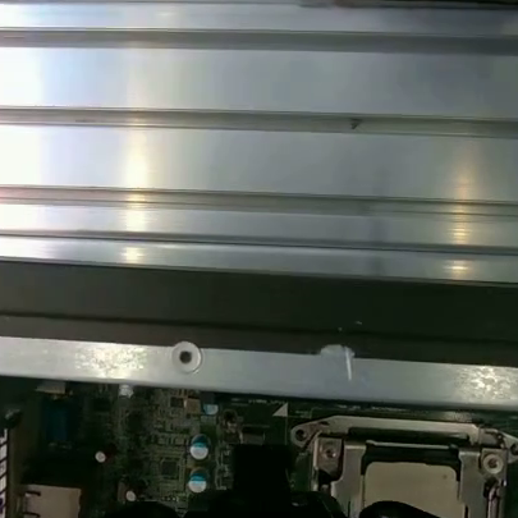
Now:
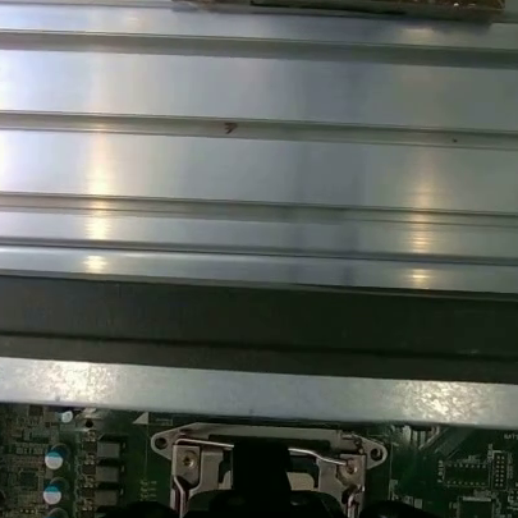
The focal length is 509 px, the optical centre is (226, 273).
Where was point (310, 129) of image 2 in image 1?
[438, 124]
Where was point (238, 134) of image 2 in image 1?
[365, 130]
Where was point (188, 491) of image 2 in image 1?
[330, 484]
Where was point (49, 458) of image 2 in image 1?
[194, 448]
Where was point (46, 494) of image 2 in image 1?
[192, 483]
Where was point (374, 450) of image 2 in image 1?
[513, 445]
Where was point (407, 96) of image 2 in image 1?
out of view
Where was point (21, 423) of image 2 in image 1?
[162, 414]
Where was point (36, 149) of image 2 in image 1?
[168, 146]
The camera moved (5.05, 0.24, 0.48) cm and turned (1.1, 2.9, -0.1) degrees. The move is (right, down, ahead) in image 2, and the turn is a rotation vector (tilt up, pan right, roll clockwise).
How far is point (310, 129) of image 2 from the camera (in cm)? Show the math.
In image 1: (438, 124)
Lens distortion: small
Corrected for the turn = (438, 124) rotated by (-1.1, -2.9, 0.1) degrees = (408, 138)
Parallax in x = 408 - 310 = 98 px
Pixels from centre = 408 - 226 = 182 px
Depth = (focal length * move right - pixels from centre * move ahead) / parallax = (509 * 5.05 - 182 * 0.48) / 98 = (2570.45 - 87.36) / 98 = 2483.09 / 98 = 25.3 cm
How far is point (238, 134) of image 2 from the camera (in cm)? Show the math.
In image 1: (365, 130)
Lens distortion: small
Corrected for the turn = (365, 130) rotated by (-1.1, -2.9, 0.1) degrees = (337, 142)
Parallax in x = 337 - 238 = 99 px
Pixels from centre = 337 - 226 = 111 px
Depth = (focal length * move right - pixels from centre * move ahead) / parallax = (509 * 5.05 - 111 * 0.48) / 99 = (2570.45 - 53.28) / 99 = 2517.17 / 99 = 25.4 cm
